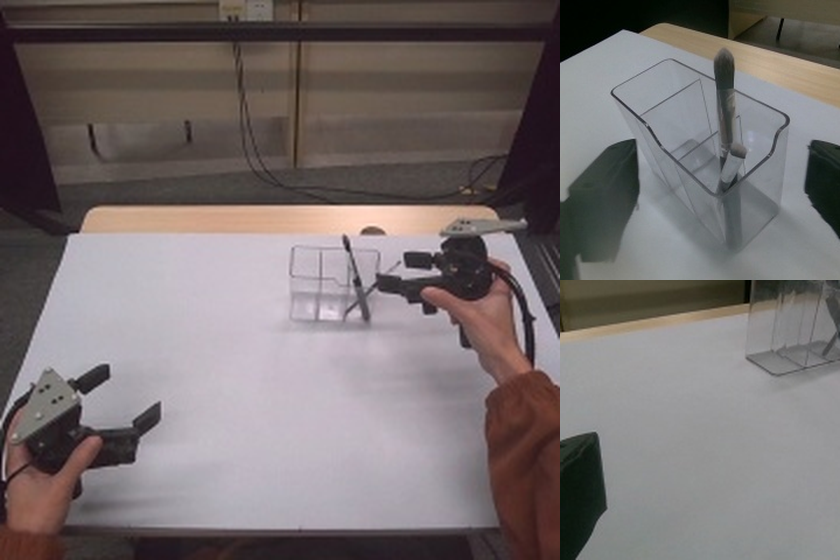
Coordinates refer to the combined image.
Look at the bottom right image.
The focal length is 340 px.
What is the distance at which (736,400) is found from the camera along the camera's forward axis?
314 millimetres

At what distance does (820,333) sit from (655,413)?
0.19 m

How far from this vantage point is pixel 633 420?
0.28m

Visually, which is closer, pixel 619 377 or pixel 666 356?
pixel 619 377

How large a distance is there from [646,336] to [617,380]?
0.12m

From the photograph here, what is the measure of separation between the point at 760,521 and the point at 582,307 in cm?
143.0

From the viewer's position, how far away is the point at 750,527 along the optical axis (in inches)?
7.71

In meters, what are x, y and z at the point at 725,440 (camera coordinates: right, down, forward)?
(0.020, 0.016, 0.264)

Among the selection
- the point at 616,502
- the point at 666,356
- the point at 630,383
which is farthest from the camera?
the point at 666,356

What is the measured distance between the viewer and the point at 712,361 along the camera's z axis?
15.09 inches

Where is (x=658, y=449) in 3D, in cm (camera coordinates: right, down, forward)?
(-2.9, 2.2, 25.4)

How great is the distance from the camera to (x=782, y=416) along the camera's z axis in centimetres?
29.4

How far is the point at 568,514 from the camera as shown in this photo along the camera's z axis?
76mm

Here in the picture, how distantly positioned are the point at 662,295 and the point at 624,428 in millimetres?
1423

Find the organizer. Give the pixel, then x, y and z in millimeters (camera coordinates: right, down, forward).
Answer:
(806, 318), at (105, -100, 332)

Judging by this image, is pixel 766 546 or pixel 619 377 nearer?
pixel 766 546

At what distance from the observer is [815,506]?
209 mm

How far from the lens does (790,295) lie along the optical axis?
31.1 cm
